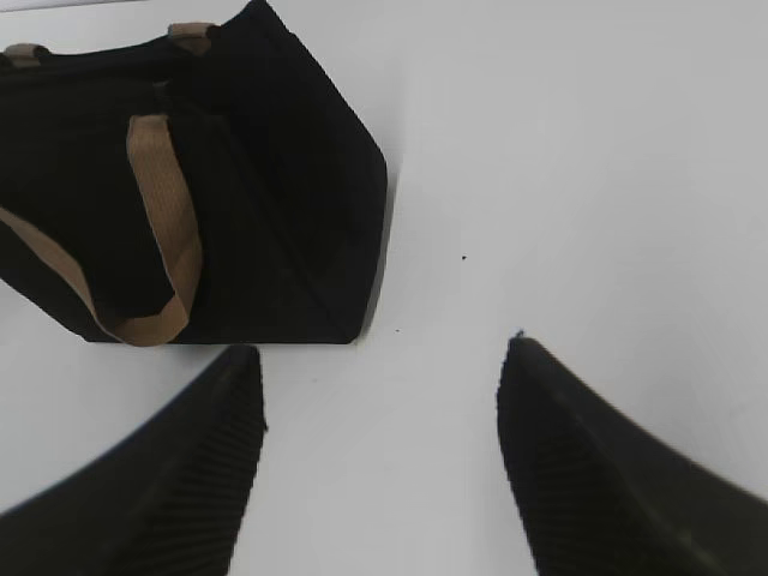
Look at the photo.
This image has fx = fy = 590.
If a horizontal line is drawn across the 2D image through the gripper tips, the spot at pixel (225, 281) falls above it.
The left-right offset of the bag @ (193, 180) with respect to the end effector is 4 inches left.
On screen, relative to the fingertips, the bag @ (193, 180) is higher.
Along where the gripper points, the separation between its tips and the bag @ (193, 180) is 9 inches.
